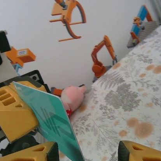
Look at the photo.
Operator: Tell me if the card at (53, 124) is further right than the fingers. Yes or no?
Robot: no
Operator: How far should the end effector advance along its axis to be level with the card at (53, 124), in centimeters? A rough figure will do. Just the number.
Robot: 1
